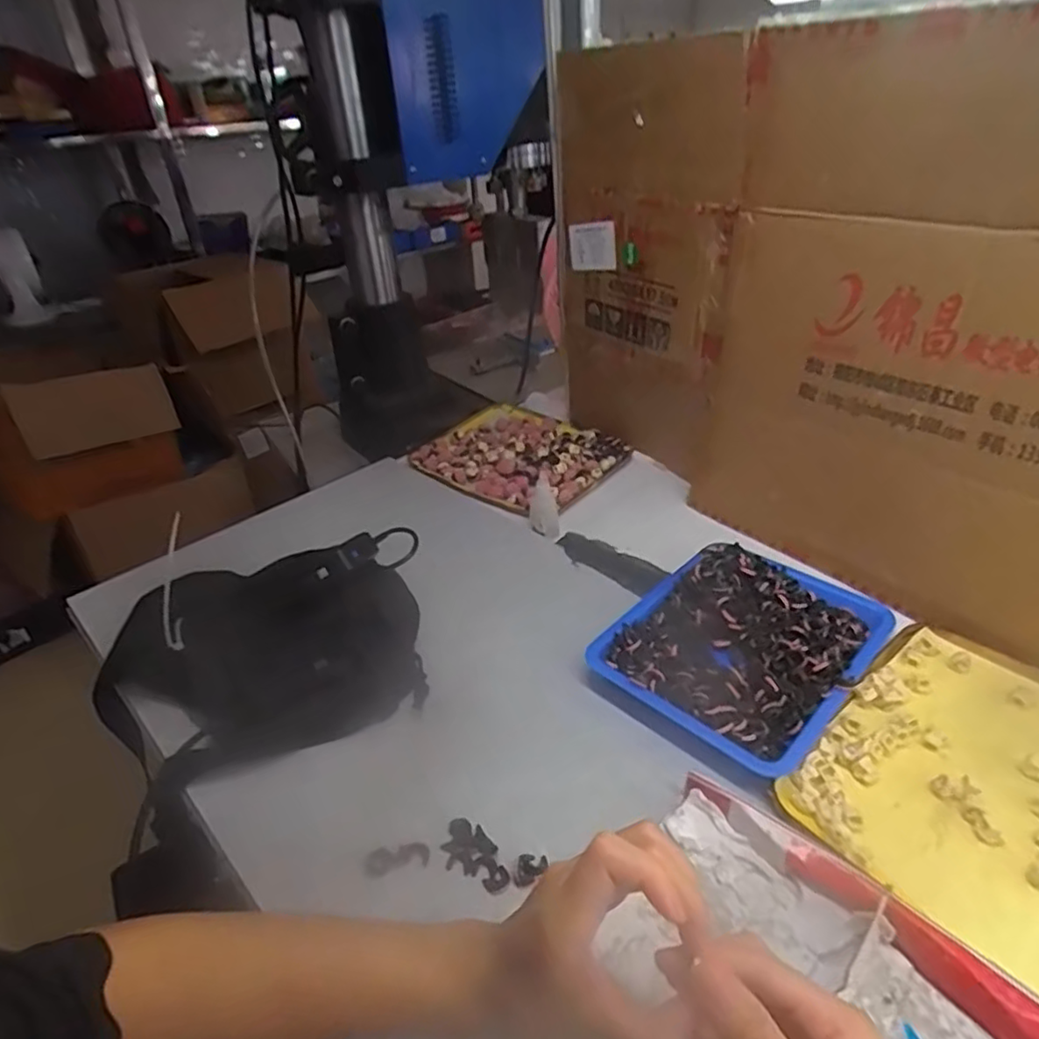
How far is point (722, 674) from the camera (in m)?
0.517
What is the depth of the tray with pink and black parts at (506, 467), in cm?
85.9
